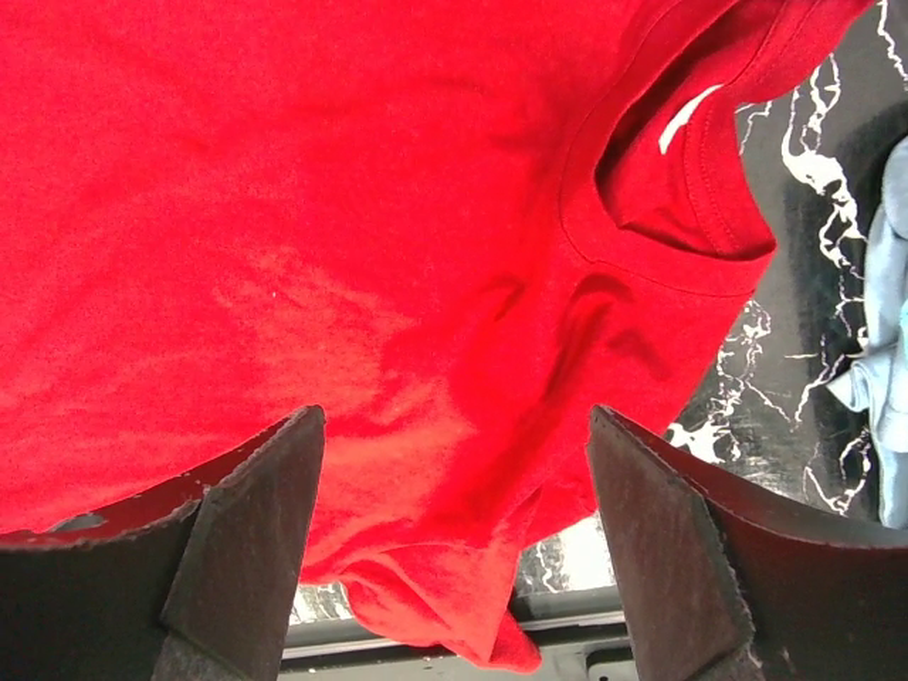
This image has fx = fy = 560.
forward gap from the gripper tips along the approach axis to the red cloth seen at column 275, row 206 = 0.149 m
the red cloth lateral offset relative to the gripper = Left by 0.089 m
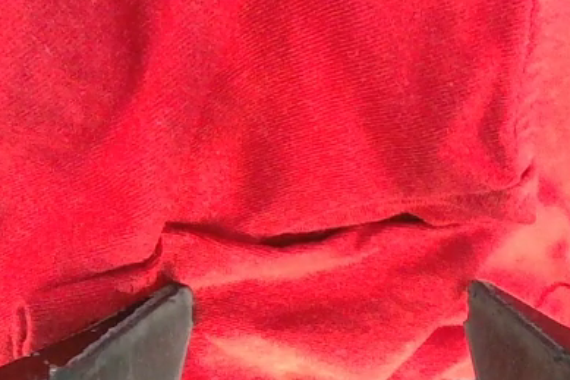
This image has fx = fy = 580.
forward gap from the gripper tips along the approach axis to the red cloth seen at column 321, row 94 = 0.007 m
the red cloth lateral offset relative to the gripper = Right by 0.001 m
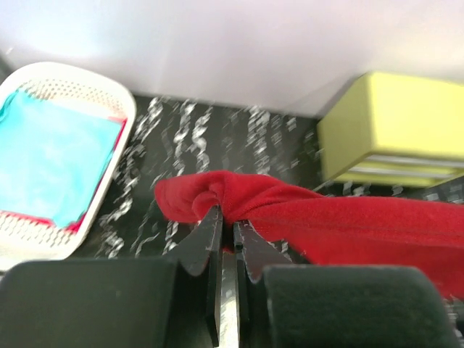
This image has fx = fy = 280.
the red cloth seen at column 334, row 230 lateral offset relative to the gripper = Right by 0.050 m
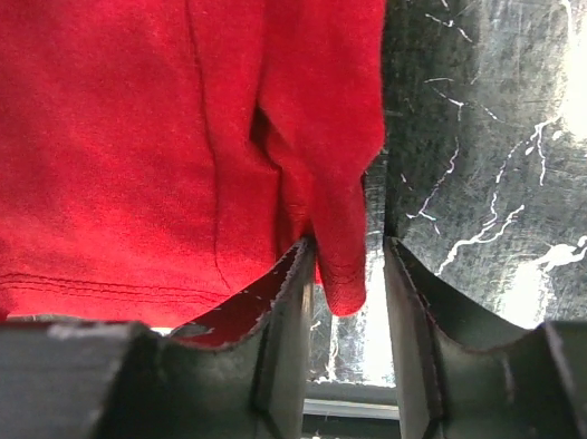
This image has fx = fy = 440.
the red cloth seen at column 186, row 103 lateral offset relative to the gripper = Left by 0.043 m
